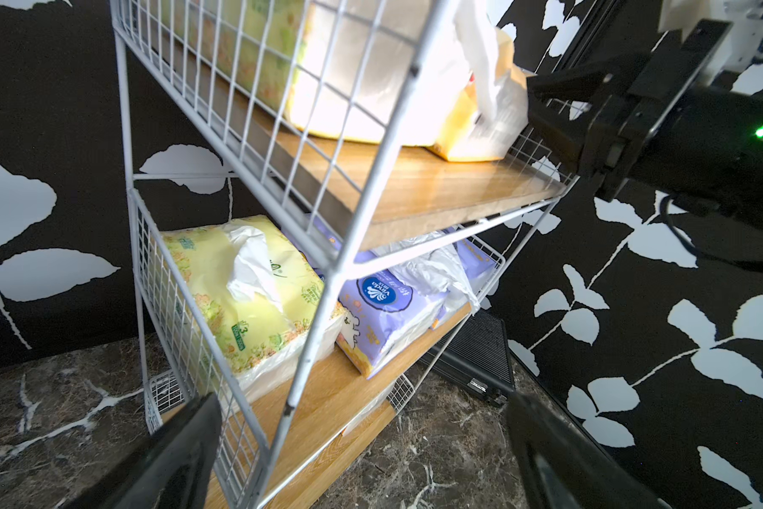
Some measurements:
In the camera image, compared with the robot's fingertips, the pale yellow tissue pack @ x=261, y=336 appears higher.
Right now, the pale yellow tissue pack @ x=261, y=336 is 4 inches from the gripper tips.
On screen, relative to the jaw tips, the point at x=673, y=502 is lower.
